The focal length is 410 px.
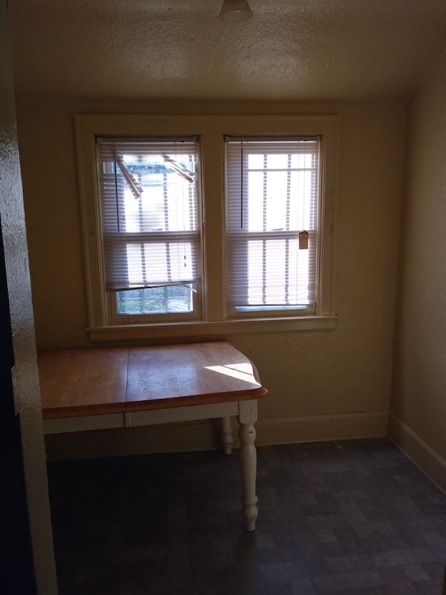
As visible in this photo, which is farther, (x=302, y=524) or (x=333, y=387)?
(x=333, y=387)

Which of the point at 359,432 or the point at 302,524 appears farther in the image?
the point at 359,432

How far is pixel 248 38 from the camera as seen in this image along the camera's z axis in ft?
7.13

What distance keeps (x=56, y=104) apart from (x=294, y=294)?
1917mm

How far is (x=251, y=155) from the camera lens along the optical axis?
269 centimetres

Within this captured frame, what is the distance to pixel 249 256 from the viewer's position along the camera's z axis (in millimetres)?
2799

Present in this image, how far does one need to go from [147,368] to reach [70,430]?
0.54 metres

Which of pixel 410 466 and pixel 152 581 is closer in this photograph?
pixel 152 581

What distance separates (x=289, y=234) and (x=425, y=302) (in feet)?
3.14

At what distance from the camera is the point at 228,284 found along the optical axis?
2812 millimetres

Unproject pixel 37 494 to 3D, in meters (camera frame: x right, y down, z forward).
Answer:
(-0.21, 0.23, 0.48)

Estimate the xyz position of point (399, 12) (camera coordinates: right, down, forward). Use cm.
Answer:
(88, -141, 205)

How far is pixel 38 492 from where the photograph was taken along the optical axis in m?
0.48

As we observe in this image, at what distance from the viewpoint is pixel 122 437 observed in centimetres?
282

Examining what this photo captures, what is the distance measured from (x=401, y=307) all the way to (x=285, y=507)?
4.97 feet

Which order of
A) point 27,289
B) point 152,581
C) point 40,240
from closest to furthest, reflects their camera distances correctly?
point 27,289 < point 152,581 < point 40,240

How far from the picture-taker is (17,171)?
482mm

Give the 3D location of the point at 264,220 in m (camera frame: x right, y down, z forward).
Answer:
(0.28, -0.51, 2.76)

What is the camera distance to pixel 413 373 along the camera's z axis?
2744 mm

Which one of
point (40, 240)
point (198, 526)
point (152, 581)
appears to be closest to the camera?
point (152, 581)

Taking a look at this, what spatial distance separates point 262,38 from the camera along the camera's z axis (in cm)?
218

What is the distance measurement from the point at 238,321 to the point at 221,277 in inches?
12.6

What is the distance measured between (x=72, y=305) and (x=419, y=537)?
2.36 metres
